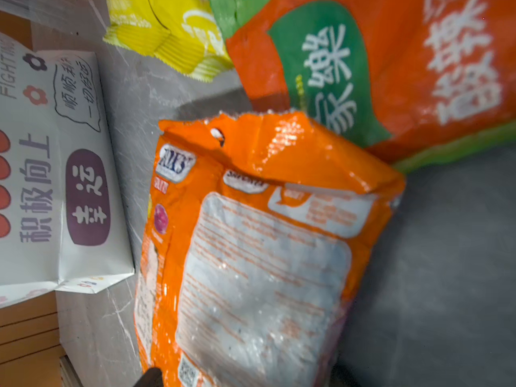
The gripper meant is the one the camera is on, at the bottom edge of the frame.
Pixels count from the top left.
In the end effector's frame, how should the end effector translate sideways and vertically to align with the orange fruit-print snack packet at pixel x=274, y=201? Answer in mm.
right 10, up 57
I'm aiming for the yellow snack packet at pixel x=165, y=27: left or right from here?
left
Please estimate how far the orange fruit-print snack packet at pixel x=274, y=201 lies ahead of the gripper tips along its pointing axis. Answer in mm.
14
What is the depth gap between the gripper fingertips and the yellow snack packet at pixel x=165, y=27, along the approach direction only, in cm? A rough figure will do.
9
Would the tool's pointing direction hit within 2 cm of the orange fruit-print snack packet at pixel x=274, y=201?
no
